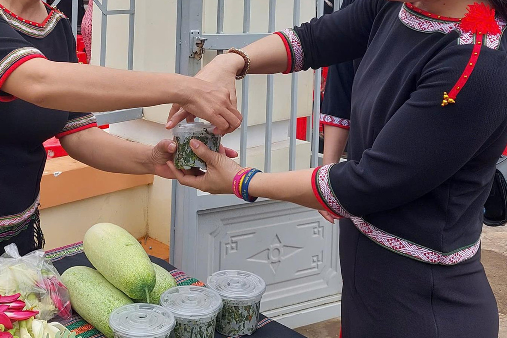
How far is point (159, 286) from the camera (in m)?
1.813
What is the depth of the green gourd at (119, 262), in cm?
176.3
